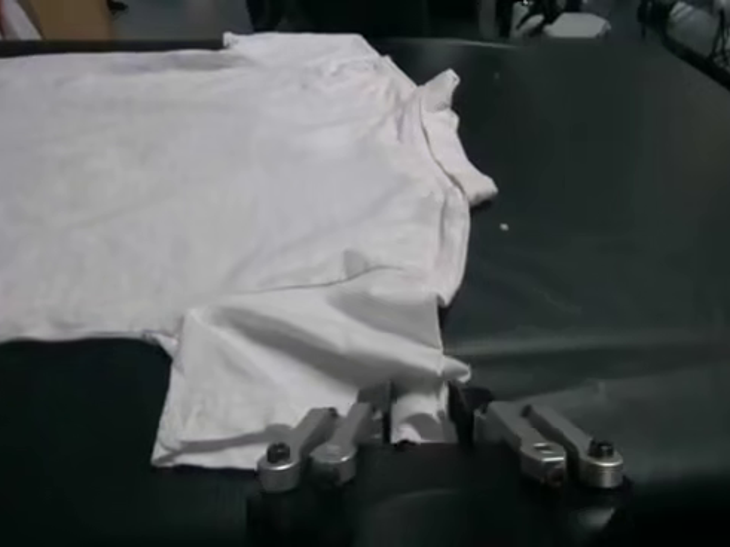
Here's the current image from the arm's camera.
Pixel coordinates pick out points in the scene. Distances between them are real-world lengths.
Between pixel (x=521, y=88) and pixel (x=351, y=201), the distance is 9 in.
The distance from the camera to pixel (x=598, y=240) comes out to 12 in.
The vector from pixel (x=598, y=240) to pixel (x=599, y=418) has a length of 5 in.
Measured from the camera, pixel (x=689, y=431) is 8 in away.
